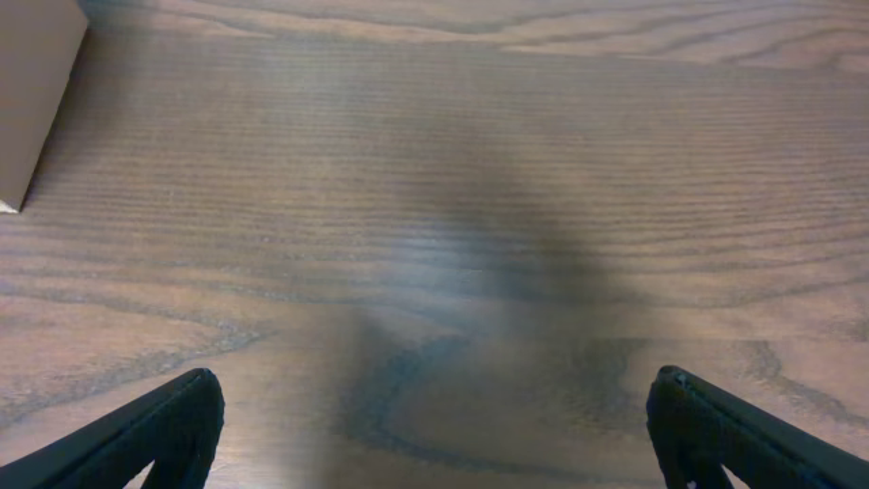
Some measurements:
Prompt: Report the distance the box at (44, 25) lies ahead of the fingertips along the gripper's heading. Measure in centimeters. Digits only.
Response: 17.5

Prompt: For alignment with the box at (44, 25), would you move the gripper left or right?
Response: left

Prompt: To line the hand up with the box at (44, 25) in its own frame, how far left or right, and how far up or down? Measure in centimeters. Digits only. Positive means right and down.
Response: [-19.7, -7.9]

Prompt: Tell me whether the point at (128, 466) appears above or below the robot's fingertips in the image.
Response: below

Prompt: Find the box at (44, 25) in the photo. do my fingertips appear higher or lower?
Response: lower

